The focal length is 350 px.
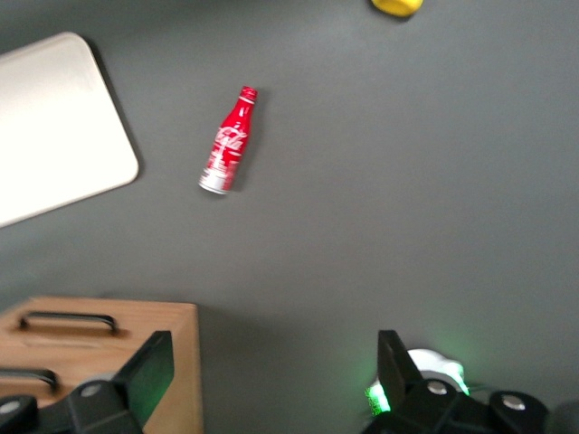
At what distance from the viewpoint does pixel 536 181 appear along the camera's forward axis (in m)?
0.631

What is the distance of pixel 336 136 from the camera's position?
0.625m

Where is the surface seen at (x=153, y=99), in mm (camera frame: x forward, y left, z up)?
(622, 252, 211)

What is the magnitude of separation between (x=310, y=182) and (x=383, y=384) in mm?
531

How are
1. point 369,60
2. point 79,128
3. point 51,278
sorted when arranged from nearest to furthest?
point 369,60, point 79,128, point 51,278

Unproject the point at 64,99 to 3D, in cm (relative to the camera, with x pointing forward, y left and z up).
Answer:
(62.5, 41.4, 21.5)

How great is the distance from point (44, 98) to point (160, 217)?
29.5 cm

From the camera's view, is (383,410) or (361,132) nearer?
(361,132)

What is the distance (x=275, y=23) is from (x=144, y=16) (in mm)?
226

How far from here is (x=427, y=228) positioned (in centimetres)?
65.6

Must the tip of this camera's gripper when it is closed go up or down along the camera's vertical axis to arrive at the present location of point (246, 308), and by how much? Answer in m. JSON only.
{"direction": "down", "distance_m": 0.130}

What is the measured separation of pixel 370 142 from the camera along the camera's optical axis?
0.625m

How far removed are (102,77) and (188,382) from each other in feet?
1.913

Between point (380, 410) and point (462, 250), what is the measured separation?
37.1 cm

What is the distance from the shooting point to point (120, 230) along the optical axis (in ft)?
2.207

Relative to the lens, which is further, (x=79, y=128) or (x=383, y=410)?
(x=383, y=410)

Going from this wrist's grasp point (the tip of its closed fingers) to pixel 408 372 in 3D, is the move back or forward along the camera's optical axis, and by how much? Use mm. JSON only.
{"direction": "back", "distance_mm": 50}

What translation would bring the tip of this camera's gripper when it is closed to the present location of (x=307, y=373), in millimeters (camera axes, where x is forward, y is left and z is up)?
(574, -38, -276)

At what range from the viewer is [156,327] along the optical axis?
59.9cm

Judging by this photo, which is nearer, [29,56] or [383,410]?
[29,56]

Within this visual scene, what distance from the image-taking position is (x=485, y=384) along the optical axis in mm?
725

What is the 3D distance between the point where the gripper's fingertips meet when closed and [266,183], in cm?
50.7

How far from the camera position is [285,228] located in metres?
0.663

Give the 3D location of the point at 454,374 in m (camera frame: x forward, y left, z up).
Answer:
(0.666, -0.310, -0.304)

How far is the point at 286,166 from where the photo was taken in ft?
2.102

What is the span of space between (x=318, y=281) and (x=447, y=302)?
10.17 inches

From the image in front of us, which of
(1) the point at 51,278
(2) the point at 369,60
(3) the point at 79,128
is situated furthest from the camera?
(1) the point at 51,278
